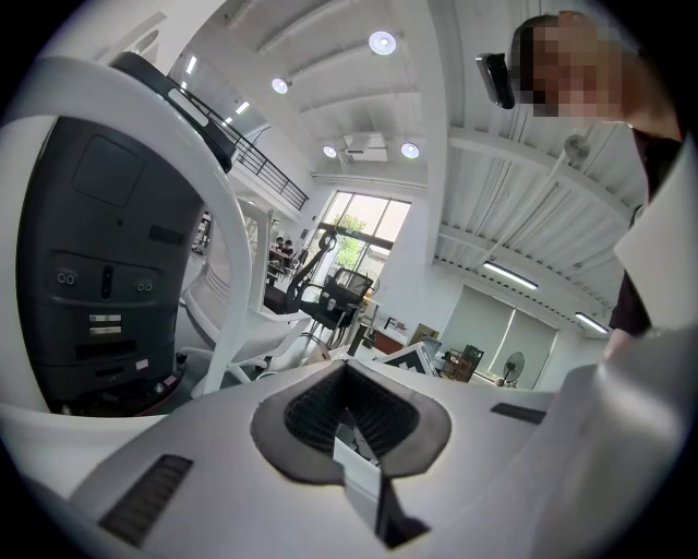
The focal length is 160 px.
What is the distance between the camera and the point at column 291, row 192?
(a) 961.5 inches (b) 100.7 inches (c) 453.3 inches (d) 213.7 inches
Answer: (d) 213.7 inches
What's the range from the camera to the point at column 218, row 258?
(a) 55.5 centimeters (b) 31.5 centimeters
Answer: (a) 55.5 centimeters
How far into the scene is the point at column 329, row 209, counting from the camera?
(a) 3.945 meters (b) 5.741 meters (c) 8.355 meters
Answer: (b) 5.741 meters
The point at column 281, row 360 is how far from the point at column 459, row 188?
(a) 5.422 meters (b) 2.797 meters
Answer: (b) 2.797 meters
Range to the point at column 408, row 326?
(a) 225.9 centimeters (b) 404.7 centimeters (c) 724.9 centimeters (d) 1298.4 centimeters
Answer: (b) 404.7 centimeters
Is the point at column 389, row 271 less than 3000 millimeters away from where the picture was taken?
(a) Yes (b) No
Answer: (b) No
